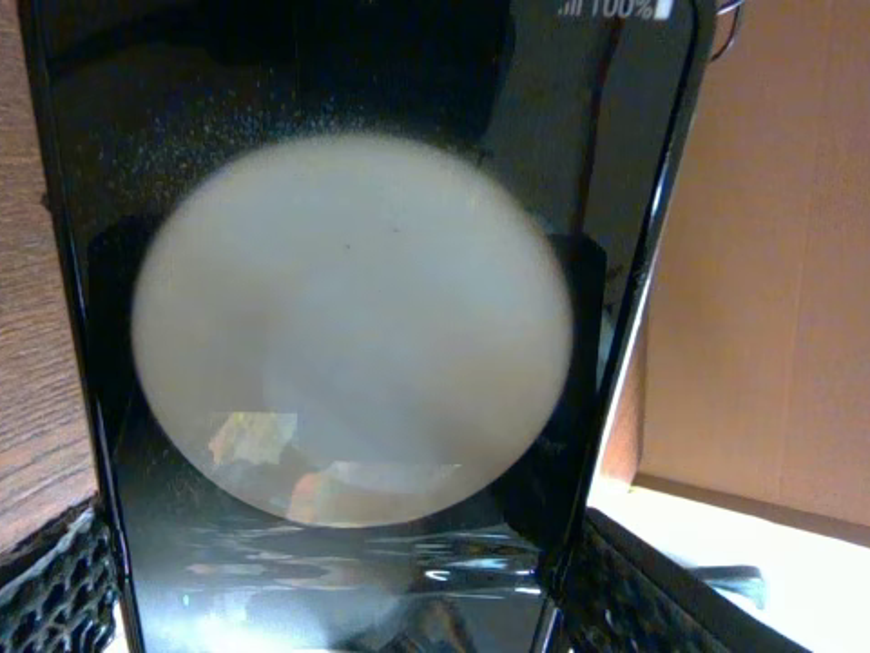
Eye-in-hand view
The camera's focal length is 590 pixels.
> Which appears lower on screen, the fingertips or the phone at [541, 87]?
The fingertips are lower in the image.
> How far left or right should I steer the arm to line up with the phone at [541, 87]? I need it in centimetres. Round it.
About 2 cm right, I think.
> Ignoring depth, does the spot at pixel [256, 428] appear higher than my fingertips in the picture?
Yes.
